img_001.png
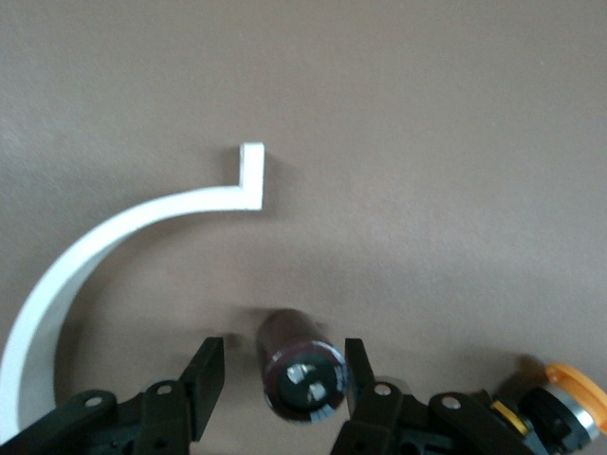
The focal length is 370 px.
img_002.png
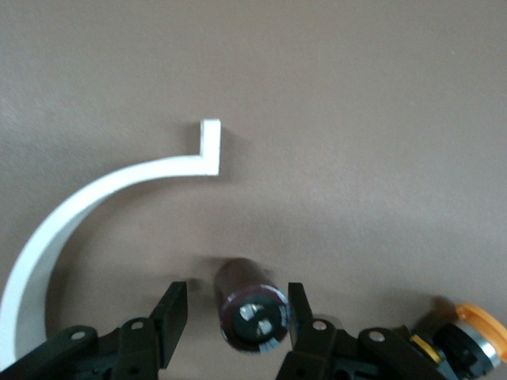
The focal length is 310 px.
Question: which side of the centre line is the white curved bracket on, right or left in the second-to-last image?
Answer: Left

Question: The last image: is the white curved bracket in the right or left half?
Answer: Left

